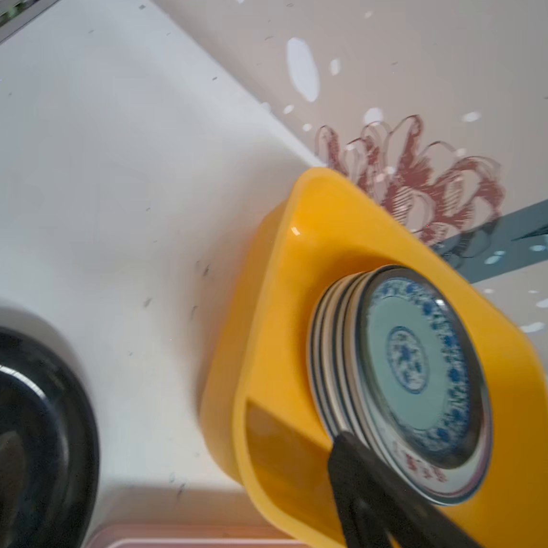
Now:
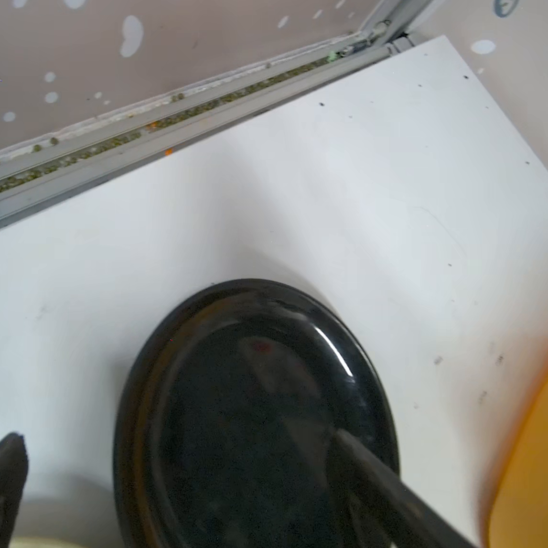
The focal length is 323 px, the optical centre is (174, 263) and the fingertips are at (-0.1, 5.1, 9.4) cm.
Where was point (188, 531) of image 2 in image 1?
out of view
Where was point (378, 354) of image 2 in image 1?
[82, 339]
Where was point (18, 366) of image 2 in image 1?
out of view
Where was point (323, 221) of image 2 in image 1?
out of view
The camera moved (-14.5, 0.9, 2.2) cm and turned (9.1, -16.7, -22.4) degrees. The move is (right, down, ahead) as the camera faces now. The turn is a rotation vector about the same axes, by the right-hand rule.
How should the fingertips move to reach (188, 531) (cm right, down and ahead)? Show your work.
In image 1: out of view, so can't triangulate
Depth ≈ 14.2 cm
Right of the camera ≈ 0.6 cm
Down from the camera ≈ 11.0 cm
From the fingertips = (right, down, depth) - fingertips = (0.6, 11.0, 14.2) - (-0.1, 5.1, 9.4) = (0.7, 5.9, 4.8) cm
Between the fingers? no
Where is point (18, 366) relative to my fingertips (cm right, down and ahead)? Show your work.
In image 1: out of view, so can't triangulate
Depth ≈ 15.0 cm
Right of the camera ≈ -7.2 cm
Down from the camera ≈ 4.4 cm
From the fingertips = (right, down, depth) - fingertips = (-7.2, 4.4, 15.0) - (-0.1, 5.1, 9.4) = (-7.1, -0.7, 5.6) cm
Between the fingers? no
